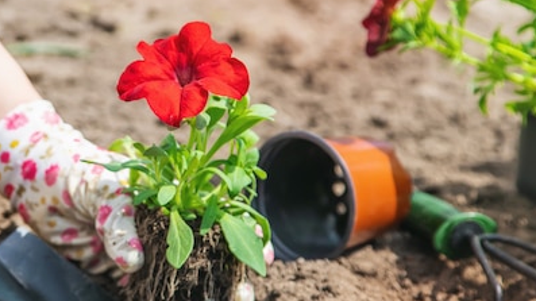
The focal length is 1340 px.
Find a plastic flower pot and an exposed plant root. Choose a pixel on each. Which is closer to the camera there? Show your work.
Plastic flower pot: at (330, 193), depth: about 113.0 cm
Exposed plant root: at (182, 281), depth: about 92.8 cm
Depths: 92.8 < 113.0
Answer: exposed plant root
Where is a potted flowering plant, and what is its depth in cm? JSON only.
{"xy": [195, 184], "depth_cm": 92.5}
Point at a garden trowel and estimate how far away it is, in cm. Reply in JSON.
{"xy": [39, 288], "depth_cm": 98.7}
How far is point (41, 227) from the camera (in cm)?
101.2
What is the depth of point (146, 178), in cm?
95.1
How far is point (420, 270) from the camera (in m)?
1.060
